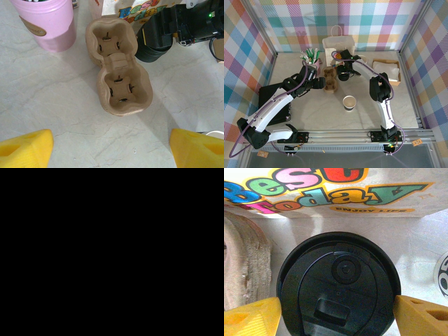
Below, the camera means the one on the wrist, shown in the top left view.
the cup carrier at (119, 66) lateral offset from jaws = 0.7 inches to the right
fingertips to the cup carrier at (119, 66) along approach axis = 7.9 inches
